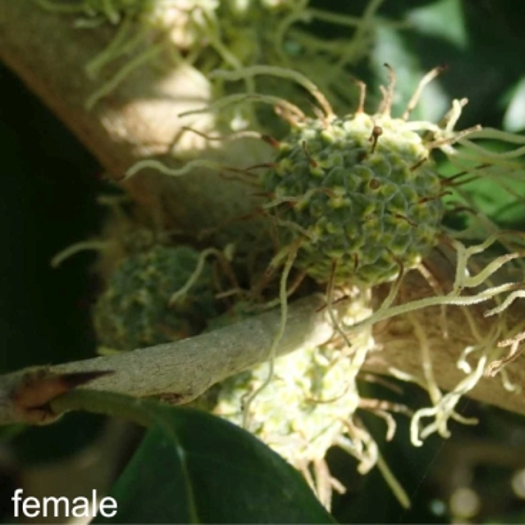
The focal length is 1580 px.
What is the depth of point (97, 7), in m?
0.125
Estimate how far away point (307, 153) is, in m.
0.105
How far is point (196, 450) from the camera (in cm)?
9.1
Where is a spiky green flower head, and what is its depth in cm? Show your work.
Location: (301, 403)
Edge pixels: (213, 323), (401, 491)
Apparent size = √((401 - 213)² + (491 - 323)²) = 252 px
Physical size ≈ 1.8 cm
Depth = focal length × physical size / apparent size = 1580 × 1.8 / 252 = 11.3 cm
